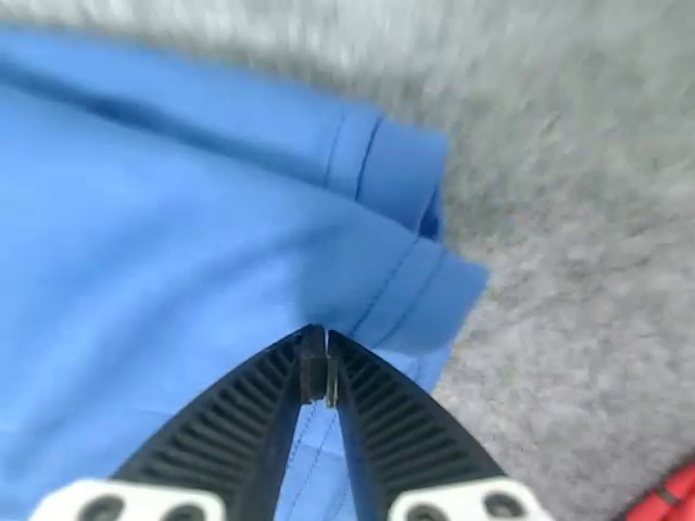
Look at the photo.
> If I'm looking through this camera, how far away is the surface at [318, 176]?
124 mm
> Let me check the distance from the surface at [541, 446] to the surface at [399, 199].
108 mm
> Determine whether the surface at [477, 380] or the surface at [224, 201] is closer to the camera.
The surface at [224, 201]
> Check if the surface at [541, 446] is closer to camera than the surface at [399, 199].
No
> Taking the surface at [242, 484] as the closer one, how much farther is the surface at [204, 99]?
40 mm
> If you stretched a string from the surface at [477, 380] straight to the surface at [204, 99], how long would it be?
118 mm
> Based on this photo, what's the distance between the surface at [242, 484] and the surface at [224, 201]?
68 mm
